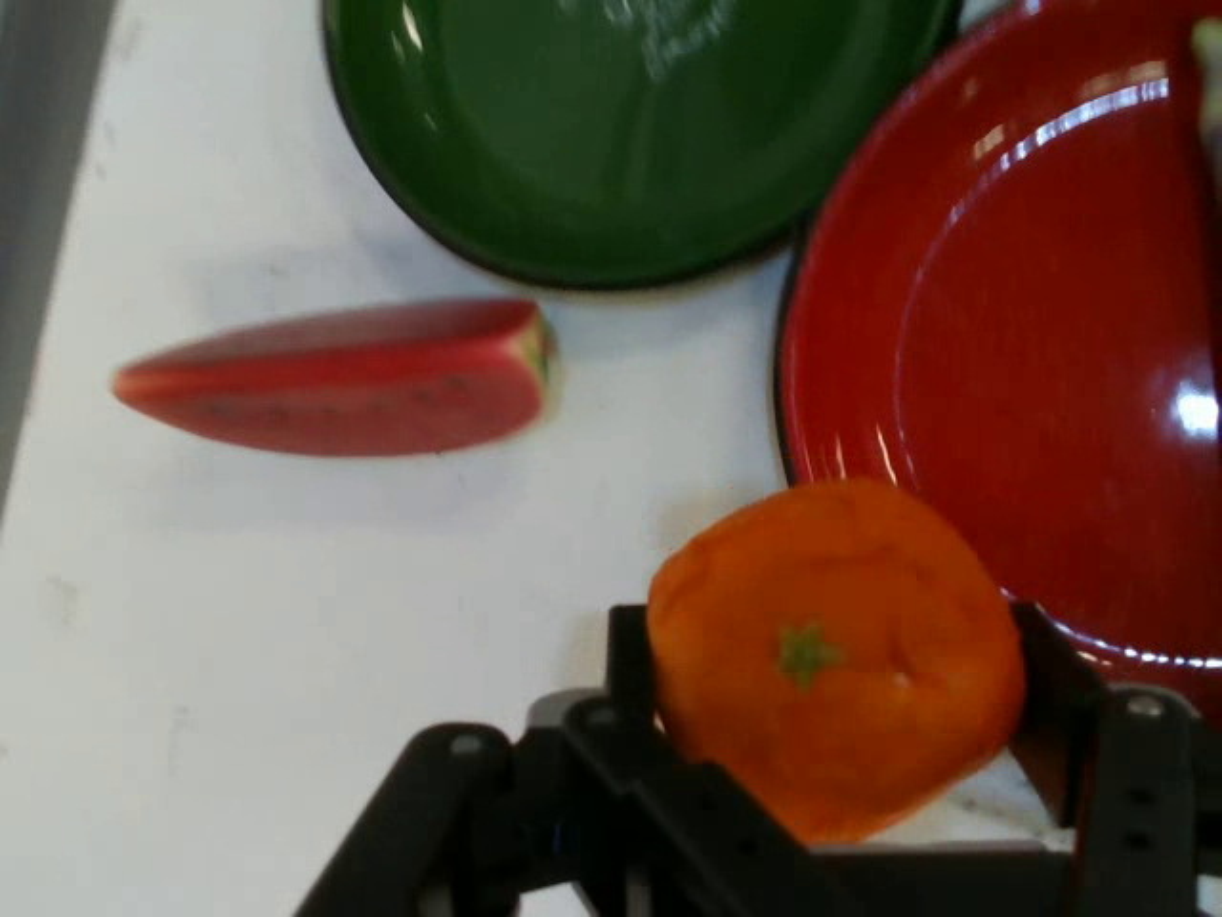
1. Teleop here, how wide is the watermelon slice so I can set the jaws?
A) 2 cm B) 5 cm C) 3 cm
B) 5 cm
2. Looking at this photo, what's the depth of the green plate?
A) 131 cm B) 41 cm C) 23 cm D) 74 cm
B) 41 cm
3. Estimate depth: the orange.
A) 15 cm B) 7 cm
A) 15 cm
